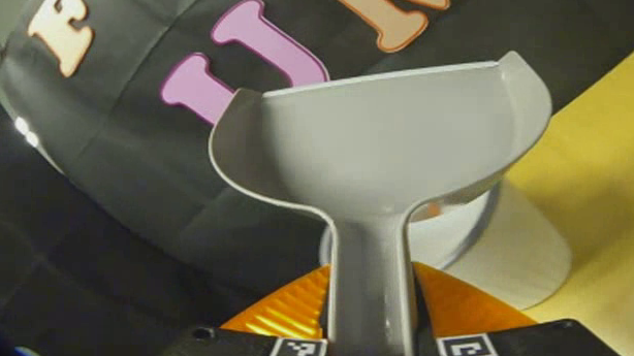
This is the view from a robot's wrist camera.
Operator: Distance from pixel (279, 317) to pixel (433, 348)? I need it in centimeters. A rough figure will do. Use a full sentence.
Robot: A string stretched from pixel (433, 348) to pixel (279, 317) would measure 5 cm.
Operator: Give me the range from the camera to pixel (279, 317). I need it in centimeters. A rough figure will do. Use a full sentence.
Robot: The camera sees pixel (279, 317) at a depth of 10 cm.
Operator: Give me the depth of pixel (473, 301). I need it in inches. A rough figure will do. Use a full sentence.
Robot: The camera is separated from pixel (473, 301) by 4 in.
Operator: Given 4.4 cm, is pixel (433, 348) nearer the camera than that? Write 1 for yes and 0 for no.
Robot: 0
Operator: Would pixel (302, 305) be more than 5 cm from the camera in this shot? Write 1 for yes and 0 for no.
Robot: 1
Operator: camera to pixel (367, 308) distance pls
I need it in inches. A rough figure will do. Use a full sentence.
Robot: The depth of pixel (367, 308) is 4 in.
